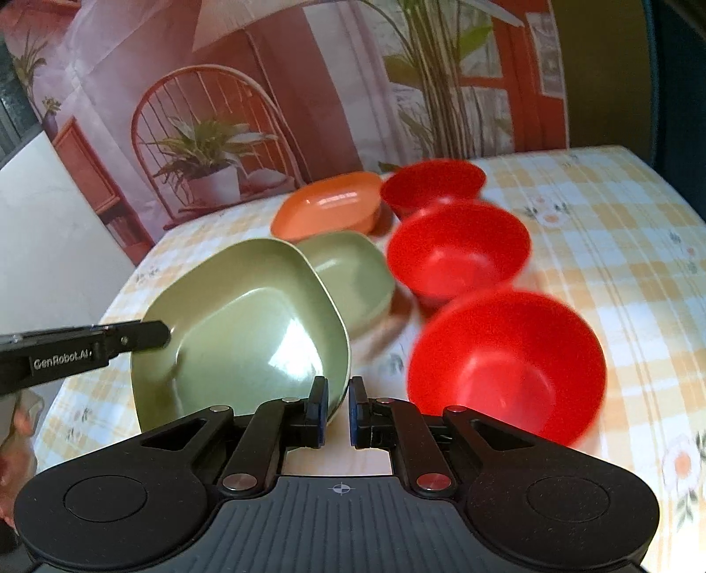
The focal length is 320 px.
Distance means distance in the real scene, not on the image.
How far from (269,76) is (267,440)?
23.68 inches

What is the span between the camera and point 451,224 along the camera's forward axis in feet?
0.937

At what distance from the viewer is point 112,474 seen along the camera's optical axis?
4.9cm

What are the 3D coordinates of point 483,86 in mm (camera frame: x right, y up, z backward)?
(235, 353, -402)

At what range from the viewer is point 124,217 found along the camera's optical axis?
81.7 centimetres

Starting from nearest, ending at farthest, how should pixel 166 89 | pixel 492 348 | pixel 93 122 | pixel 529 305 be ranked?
pixel 529 305 → pixel 492 348 → pixel 166 89 → pixel 93 122

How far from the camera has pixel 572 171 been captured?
0.342m

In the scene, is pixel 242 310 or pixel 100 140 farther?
pixel 100 140

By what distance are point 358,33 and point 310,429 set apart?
0.556 metres

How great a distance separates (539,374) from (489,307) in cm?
5.9

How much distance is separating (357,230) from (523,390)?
0.794ft

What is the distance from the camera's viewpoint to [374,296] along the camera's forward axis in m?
0.299

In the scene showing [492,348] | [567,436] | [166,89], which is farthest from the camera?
[166,89]

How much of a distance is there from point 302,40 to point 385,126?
8.41 inches

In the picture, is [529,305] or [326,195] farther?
[326,195]

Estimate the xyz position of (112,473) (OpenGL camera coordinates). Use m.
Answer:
(-0.046, -0.034, -0.050)

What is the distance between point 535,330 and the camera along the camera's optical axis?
18.7 cm

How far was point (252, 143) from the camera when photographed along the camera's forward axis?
58.5cm

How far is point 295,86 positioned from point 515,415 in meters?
0.576

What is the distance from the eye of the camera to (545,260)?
0.857ft

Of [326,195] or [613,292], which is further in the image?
[326,195]

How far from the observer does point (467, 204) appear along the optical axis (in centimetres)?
27.3

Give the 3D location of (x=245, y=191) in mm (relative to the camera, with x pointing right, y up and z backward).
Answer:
(-200, 257, -677)
